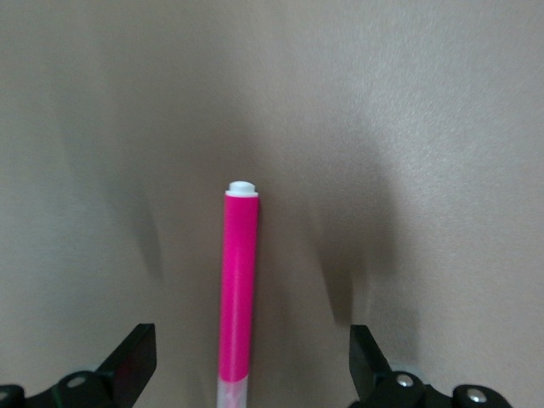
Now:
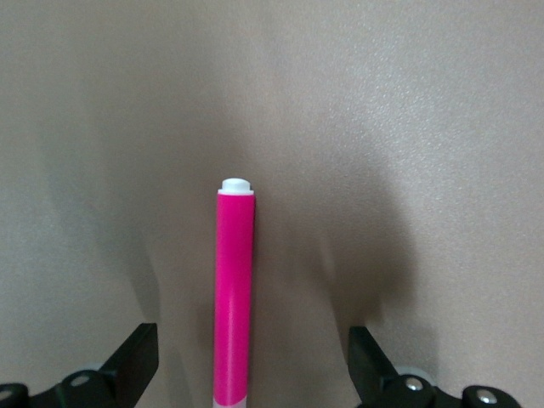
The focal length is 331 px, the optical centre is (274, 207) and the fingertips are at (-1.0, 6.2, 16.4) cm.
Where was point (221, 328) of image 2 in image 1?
[226, 316]
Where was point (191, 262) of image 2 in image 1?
[200, 254]
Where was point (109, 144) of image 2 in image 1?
[128, 146]
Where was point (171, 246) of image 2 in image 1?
[182, 238]
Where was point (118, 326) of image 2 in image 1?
[132, 311]
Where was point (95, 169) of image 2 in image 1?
[115, 168]
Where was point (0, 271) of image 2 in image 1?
[29, 258]
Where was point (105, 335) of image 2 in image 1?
[121, 318]
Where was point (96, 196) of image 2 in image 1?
[115, 193]
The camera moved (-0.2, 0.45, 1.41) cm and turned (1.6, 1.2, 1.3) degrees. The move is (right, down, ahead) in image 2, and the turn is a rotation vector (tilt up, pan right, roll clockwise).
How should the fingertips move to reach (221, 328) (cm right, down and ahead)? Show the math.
Same point in image 1: (226, 316)
Lens distortion: small
With the camera's turn undone = (226, 316) rotated by (-1.6, -1.2, -1.3) degrees = (221, 328)
Parallax in x = 221 - 221 = 0 px, too small to triangulate
Depth by eye ~ 13.4 cm
Right of the camera = (x - centre x) * depth / focal length = (221 - 274) * 13.4 / 331 = -2.1 cm
Down from the camera = (y - centre y) * depth / focal length = (328 - 207) * 13.4 / 331 = 4.9 cm
From the fingertips = (right, down, depth) - fingertips = (-2.1, 4.9, 13.4) - (-1.0, 6.2, 16.4) = (-1.1, -1.3, -3.0) cm
Between the fingers? maybe
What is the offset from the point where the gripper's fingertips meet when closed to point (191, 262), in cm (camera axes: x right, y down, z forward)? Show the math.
Same point in image 1: (200, 254)
Lens distortion: small
With the camera's turn undone = (200, 254) rotated by (-1.6, -1.2, -1.3) degrees = (194, 265)
Parallax in x = 194 - 191 = 3 px, too small to triangulate
Depth by eye ~ 14.5 cm
Right of the camera = (x - centre x) * depth / focal length = (191 - 274) * 14.5 / 331 = -3.6 cm
Down from the camera = (y - centre y) * depth / focal length = (262 - 207) * 14.5 / 331 = 2.4 cm
From the fingertips = (right, down, depth) - fingertips = (-3.6, 2.4, 14.5) - (-1.0, 6.2, 16.4) = (-2.6, -3.8, -1.9) cm
Between the fingers? no
